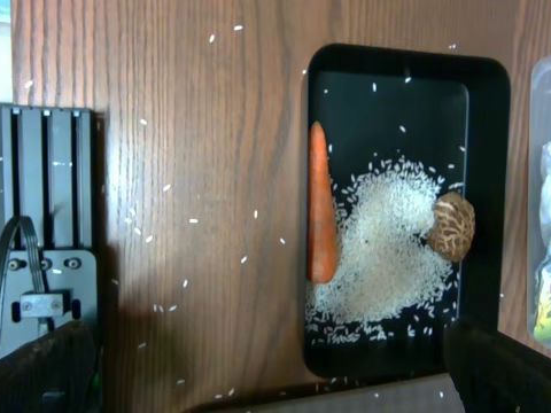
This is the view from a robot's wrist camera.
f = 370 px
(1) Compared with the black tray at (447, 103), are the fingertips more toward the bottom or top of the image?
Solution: Bottom
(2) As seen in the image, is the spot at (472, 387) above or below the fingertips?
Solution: Below
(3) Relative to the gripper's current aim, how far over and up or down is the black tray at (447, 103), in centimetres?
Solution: Right 16.6 centimetres, up 0.6 centimetres
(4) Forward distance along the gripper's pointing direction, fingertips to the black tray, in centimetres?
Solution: About 28.7 centimetres
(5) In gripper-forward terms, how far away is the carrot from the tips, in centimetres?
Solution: About 20.2 centimetres
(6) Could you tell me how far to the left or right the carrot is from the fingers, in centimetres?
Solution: Right 4.3 centimetres
